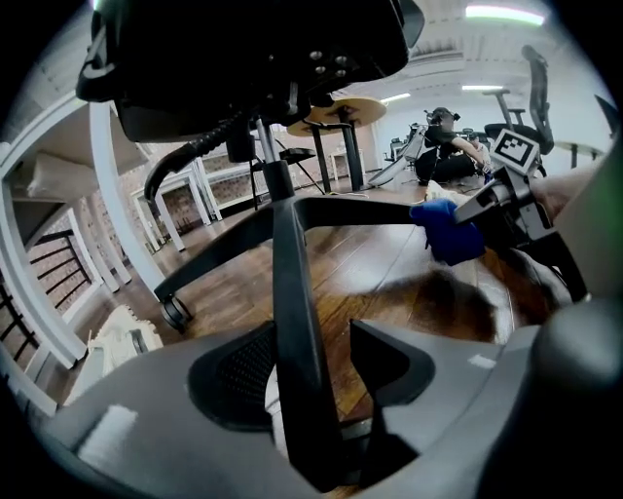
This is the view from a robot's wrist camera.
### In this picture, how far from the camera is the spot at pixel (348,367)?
approximately 0.144 metres

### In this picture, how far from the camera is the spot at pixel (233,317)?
approximately 0.253 metres

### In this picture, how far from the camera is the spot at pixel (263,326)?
approximately 0.089 metres

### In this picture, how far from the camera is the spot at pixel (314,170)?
approximately 3.478 metres

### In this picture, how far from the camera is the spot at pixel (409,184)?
approximately 1.188 metres

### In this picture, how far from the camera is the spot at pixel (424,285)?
approximately 0.219 metres

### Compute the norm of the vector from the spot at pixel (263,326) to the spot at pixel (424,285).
approximately 0.268 metres

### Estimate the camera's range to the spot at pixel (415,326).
approximately 0.163 metres

